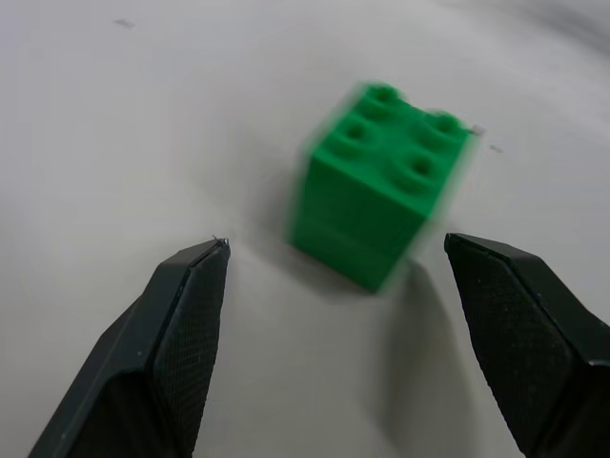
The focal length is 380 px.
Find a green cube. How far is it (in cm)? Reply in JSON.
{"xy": [382, 162], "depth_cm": 8.8}
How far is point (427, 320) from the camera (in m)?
0.106
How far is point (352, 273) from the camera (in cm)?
10.6
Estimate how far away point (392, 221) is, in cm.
8.7
